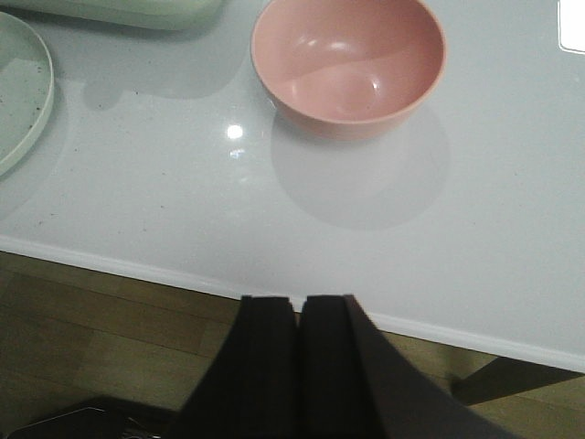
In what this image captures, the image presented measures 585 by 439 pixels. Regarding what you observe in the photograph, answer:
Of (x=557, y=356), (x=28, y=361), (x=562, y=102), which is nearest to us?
(x=557, y=356)

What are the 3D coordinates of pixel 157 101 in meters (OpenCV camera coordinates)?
(-0.107, -0.088, 0.368)

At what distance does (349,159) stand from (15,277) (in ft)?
3.520

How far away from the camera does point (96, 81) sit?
14.73 inches

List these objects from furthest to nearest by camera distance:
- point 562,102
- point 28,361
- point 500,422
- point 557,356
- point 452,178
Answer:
point 28,361, point 500,422, point 562,102, point 452,178, point 557,356

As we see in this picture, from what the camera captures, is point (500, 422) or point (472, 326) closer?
point (472, 326)

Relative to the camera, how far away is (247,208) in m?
0.330

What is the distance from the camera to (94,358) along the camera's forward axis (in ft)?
3.394

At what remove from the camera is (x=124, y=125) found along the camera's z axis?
1.176ft

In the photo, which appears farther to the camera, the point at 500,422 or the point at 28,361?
the point at 28,361

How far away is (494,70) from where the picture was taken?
1.232 feet

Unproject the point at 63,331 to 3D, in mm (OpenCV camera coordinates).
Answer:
(-527, 286, 1059)

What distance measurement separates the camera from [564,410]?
0.974 metres

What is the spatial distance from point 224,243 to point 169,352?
2.668ft

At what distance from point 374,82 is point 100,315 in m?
0.949

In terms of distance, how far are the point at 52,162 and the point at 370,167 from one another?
242 mm

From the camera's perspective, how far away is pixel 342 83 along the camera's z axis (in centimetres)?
36.4

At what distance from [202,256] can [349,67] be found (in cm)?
19.2

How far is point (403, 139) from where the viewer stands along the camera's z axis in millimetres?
352

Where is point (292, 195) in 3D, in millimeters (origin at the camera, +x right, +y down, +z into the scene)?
(2, -10, 334)

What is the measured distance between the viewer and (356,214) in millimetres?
327

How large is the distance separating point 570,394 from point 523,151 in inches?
35.24

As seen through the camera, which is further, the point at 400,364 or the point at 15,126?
the point at 15,126
